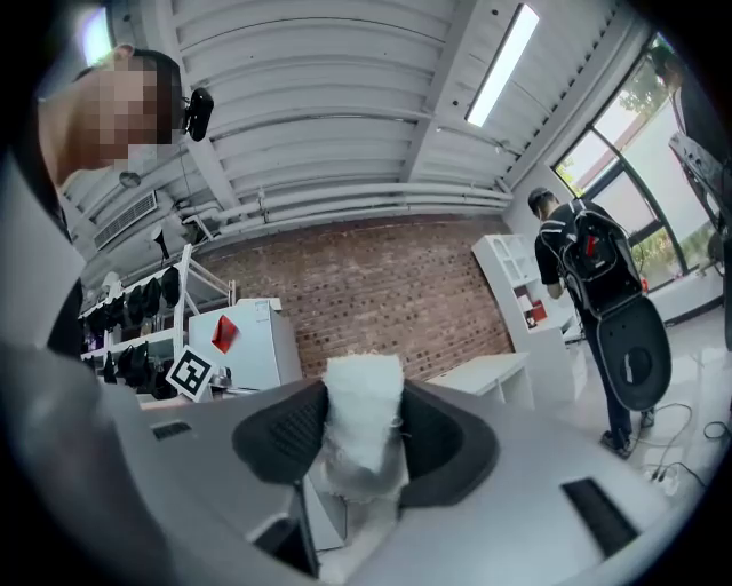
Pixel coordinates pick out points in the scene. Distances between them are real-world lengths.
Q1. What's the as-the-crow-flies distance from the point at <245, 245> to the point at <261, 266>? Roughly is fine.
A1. 0.3 m

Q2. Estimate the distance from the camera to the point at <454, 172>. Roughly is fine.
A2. 1.9 m

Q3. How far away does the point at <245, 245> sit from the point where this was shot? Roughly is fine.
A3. 1.5 m

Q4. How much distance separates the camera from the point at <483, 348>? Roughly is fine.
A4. 1.5 m

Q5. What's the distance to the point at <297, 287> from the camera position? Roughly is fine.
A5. 1.5 m

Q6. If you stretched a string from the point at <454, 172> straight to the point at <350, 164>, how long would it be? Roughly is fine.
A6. 1.4 m

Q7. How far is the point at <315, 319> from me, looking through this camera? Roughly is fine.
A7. 1.4 m

